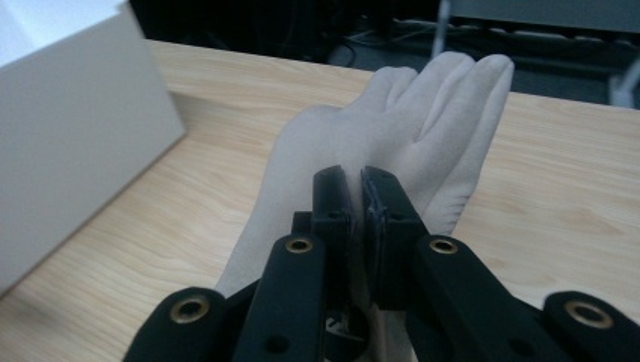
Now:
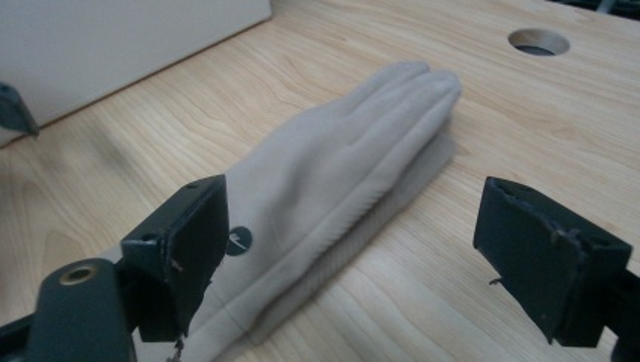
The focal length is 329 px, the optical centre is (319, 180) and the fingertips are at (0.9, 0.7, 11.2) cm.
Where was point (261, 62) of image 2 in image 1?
[192, 184]
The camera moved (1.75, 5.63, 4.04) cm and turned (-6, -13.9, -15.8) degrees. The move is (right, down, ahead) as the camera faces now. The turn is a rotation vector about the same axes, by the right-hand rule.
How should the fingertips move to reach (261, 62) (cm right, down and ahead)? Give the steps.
Match in image 1: (192, 184)
Lens distortion: small
Without the rotation = (192, 184) rotated by (6, 13.9, 15.8) degrees = (284, 128)
Shift in y = 128 − 62 = 66 px
Pixels from centre = 128 − 180 = -52 px
Depth = (focal length × move down − pixels from centre × move ahead) / shift = (329 × 5.63 − (-52) × 4.04) / 66 = (1852.27 − (-210.08)) / 66 = 2062.35 / 66 = 31.2 cm
Right of the camera = (x − centre x) × depth / focal length = (261 − 319) × 31.2 / 329 = -5.5 cm
Down from the camera = (y − centre y) × depth / focal length = (62 − 180) × 31.2 / 329 = -11.2 cm
Offset = (right, down, depth) − fingertips = (-5.5, -11.2, 31.2) − (0.9, 0.7, 11.2) = (-6.4, -11.9, 20.0) cm
Between the fingers? no
